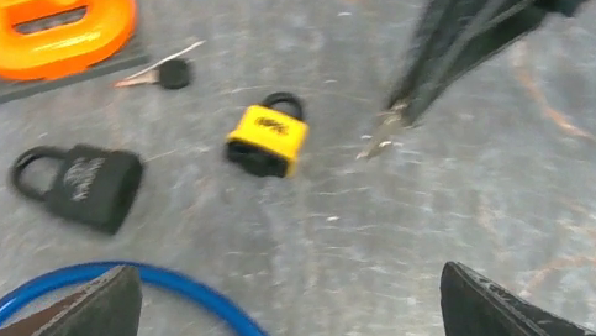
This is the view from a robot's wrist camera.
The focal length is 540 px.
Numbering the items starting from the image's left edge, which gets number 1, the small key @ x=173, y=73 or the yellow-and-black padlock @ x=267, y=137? the small key
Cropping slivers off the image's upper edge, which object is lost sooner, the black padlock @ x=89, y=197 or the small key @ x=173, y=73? the small key
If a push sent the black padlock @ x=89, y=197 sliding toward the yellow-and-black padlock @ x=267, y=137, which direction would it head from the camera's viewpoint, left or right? right
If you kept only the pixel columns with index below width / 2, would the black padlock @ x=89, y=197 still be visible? yes
